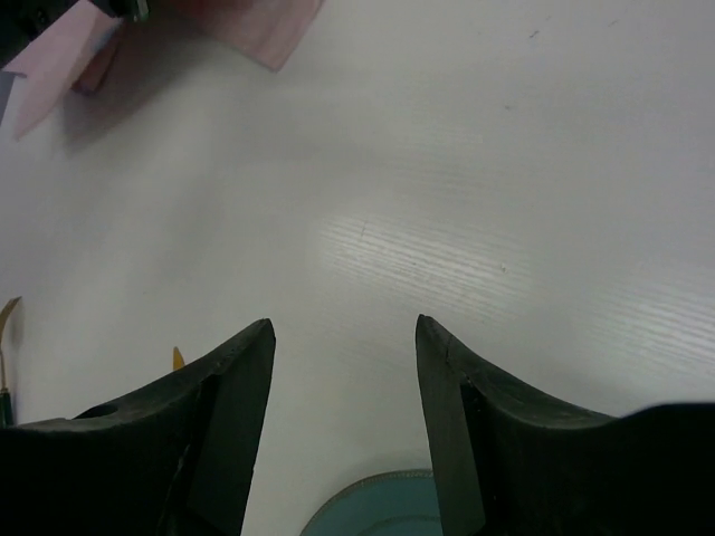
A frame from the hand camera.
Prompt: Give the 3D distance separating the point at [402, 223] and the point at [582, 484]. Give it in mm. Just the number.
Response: 256

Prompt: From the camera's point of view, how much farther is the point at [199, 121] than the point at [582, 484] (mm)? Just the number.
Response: 355

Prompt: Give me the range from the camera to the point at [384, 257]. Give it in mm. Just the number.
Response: 300

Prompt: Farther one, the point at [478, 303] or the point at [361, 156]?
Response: point at [361, 156]

